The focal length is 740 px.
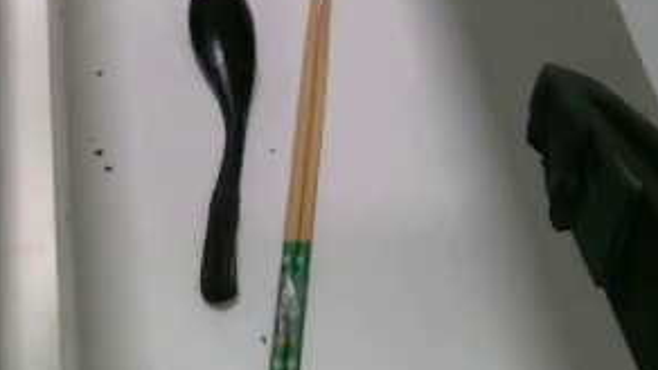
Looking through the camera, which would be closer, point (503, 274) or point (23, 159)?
point (23, 159)

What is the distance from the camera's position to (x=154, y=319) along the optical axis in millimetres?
341

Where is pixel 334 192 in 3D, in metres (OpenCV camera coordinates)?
(0.001, 0.004, 0.374)

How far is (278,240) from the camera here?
1.180 ft

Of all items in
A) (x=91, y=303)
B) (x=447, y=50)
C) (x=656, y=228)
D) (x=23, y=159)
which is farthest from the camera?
(x=447, y=50)

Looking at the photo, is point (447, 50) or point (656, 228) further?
point (447, 50)

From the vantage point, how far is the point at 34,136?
0.22 metres

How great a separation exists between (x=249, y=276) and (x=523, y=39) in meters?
0.21

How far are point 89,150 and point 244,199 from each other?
0.09m

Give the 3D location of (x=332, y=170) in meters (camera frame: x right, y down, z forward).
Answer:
(0.000, -0.007, 0.377)

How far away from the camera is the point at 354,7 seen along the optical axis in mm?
413

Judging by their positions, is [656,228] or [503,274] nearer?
[656,228]

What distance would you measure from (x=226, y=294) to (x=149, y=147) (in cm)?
8.7

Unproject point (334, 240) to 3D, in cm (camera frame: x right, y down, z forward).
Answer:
(0.0, 2.7, 36.5)

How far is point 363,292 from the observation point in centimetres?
36.0

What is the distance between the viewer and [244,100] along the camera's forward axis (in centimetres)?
37.4

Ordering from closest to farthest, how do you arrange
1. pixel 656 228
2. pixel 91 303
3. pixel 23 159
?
pixel 656 228 → pixel 23 159 → pixel 91 303

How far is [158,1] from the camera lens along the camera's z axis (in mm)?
393

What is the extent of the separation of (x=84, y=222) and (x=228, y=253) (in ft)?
0.25

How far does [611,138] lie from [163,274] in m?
0.27

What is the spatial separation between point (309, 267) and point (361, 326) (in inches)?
1.39

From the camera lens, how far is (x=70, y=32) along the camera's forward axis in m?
0.38

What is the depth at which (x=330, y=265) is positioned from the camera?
36.1 centimetres
